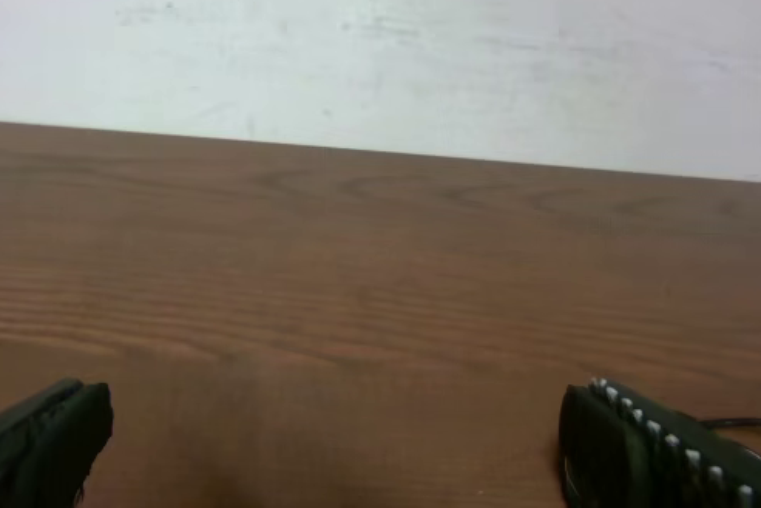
How far does the hand have to reach forward to get level with the wood grain? A rough figure will do.
Answer:
approximately 0.23 meters
